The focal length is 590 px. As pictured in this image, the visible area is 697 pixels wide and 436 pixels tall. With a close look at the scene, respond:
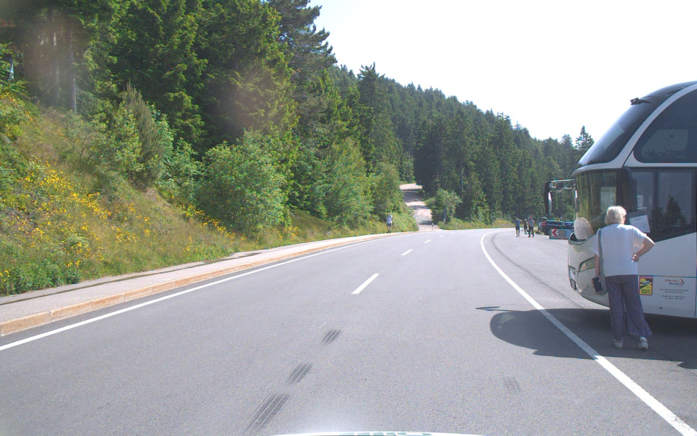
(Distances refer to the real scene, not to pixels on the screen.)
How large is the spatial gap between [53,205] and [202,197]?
1413cm

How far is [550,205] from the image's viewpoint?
35.2 ft

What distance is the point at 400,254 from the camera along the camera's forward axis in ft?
76.1

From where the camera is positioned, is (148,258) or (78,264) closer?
(78,264)

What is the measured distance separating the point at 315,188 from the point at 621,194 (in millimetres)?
36408

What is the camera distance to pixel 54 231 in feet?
46.8

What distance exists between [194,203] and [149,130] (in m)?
3.96

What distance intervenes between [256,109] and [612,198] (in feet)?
89.3

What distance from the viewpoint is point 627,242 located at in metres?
7.08

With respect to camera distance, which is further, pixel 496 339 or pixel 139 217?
pixel 139 217

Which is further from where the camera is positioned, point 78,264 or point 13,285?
point 78,264

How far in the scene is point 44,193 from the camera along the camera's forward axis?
52.3ft

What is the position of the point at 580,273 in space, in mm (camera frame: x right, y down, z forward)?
(3626, 904, 9408)

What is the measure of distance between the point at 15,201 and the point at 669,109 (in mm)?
13881

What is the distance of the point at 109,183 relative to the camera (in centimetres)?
1974

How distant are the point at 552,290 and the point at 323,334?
22.9ft

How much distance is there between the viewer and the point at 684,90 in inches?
315

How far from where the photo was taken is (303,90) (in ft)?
157

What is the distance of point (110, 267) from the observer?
14.4 metres

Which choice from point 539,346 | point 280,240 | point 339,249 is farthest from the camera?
point 280,240

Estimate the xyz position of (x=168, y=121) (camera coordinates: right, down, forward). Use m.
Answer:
(-9.72, -4.64, 30.79)

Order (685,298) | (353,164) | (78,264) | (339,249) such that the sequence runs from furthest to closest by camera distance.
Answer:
1. (353,164)
2. (339,249)
3. (78,264)
4. (685,298)

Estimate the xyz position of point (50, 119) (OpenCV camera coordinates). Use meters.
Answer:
(-11.75, -3.49, 22.66)
